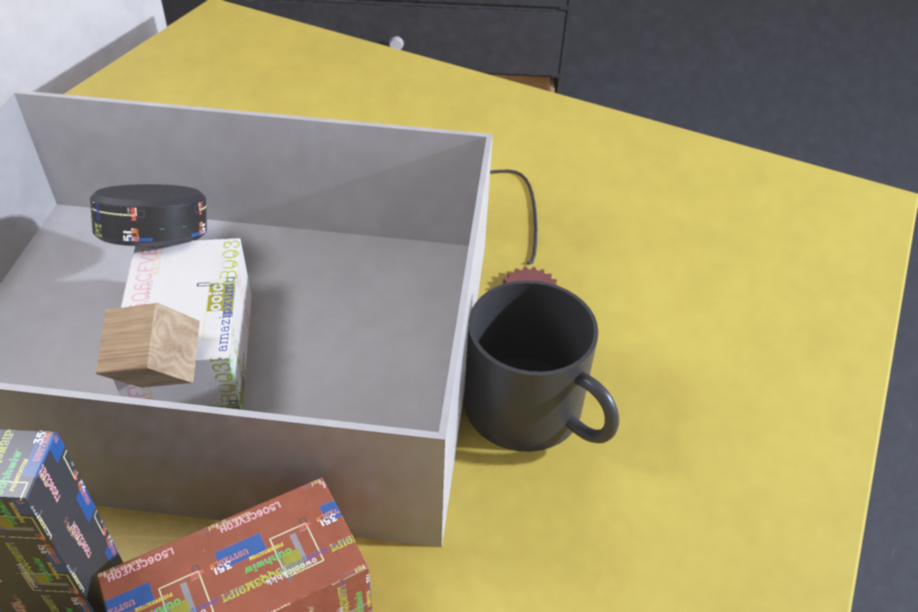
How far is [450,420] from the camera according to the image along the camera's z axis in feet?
1.650

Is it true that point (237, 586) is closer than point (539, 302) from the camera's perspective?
Yes

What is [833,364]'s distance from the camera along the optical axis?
68.7 centimetres

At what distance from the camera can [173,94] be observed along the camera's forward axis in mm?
931

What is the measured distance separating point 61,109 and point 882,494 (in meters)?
1.343

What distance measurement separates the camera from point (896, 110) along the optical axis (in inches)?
88.89

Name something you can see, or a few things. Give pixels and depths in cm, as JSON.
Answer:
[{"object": "mug", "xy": [534, 344], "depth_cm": 66.3}]

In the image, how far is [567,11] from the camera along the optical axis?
5.436 ft

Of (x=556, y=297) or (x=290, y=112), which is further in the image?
(x=290, y=112)

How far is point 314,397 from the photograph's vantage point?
2.109 ft

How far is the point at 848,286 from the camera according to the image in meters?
0.751

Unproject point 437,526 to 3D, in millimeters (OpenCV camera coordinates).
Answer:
(-13, 140, 545)

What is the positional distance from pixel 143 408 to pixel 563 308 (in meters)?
0.294

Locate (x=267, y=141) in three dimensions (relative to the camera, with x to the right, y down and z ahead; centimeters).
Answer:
(-15.9, -13.7, 71.2)

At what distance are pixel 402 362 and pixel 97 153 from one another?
12.94 inches

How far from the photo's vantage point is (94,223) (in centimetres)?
64.8

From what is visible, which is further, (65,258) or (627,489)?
(65,258)

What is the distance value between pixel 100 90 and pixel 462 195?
463mm
